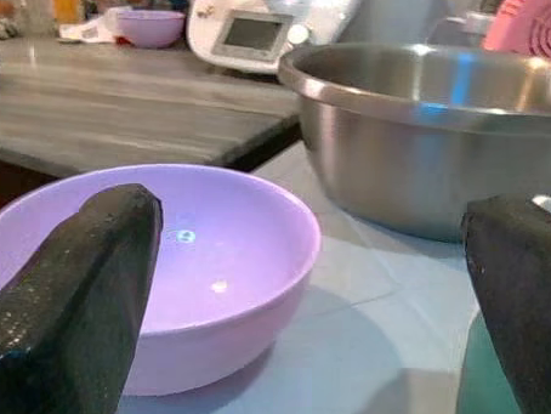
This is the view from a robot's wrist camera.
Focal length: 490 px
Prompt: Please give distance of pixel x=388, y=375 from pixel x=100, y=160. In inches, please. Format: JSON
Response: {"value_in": 12.9}

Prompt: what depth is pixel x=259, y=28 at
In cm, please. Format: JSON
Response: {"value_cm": 76.9}

